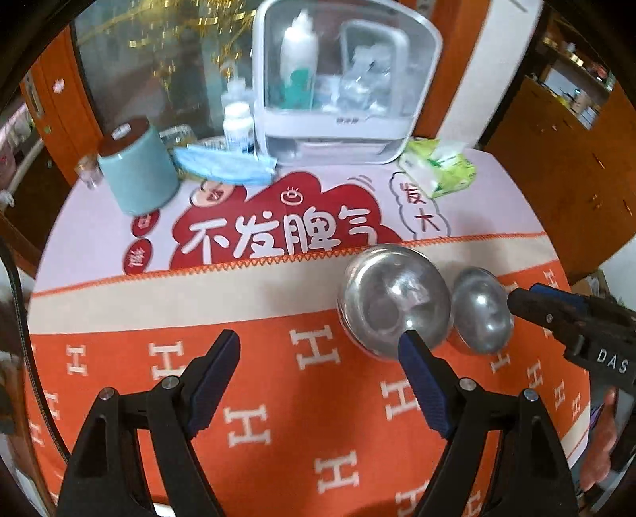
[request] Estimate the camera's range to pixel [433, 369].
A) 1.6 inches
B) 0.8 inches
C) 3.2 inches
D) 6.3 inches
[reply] C
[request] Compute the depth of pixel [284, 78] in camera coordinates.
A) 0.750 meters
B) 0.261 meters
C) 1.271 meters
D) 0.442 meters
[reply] B
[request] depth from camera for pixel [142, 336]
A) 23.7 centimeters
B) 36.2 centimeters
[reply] A
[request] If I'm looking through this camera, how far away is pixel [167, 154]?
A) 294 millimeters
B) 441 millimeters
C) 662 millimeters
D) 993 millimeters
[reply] A
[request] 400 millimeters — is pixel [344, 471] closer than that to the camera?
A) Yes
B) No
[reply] A
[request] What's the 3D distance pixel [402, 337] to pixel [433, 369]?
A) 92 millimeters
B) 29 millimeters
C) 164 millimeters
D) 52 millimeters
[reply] B
